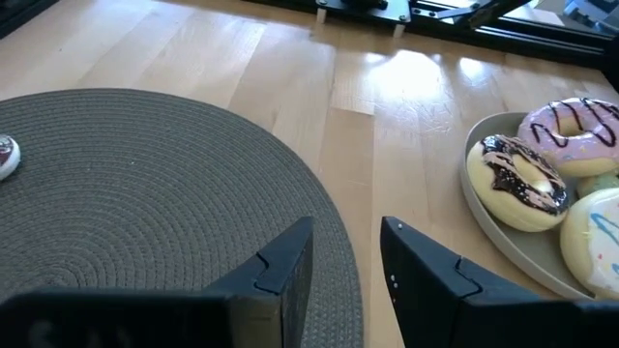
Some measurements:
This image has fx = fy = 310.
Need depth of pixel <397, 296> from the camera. 8.9 cm
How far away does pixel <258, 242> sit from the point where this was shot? 22.7 cm
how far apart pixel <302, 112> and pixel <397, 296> 25.0 cm
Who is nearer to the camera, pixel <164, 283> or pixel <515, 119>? pixel <164, 283>
